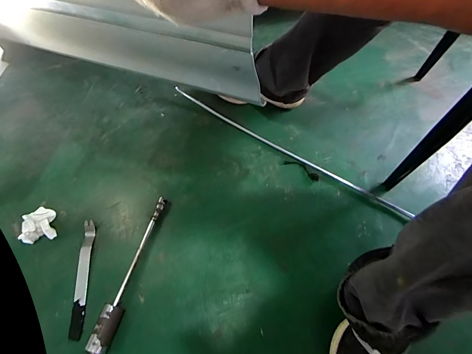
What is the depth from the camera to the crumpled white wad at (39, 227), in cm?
66.2
